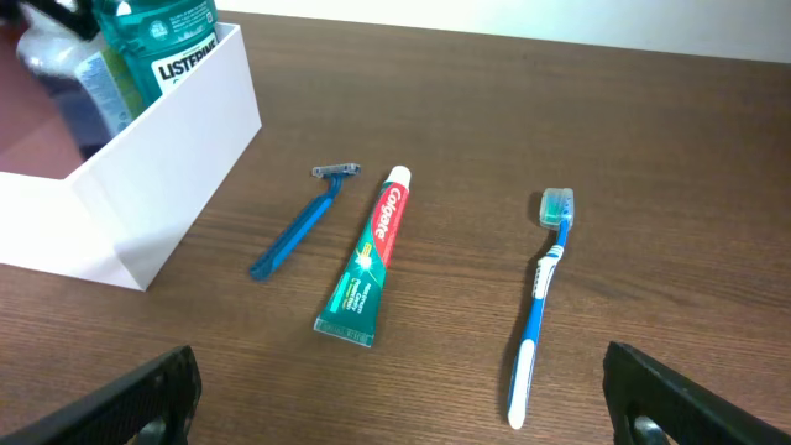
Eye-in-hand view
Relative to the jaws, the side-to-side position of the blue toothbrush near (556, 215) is 4.8 in to the right.
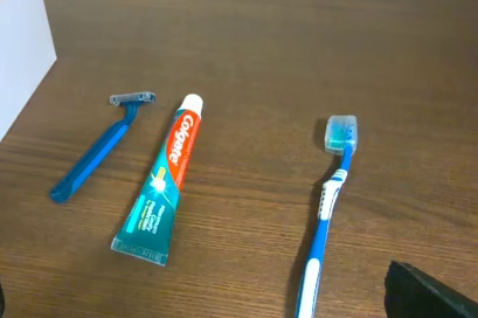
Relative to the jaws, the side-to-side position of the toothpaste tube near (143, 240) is 1.1 in to the left.
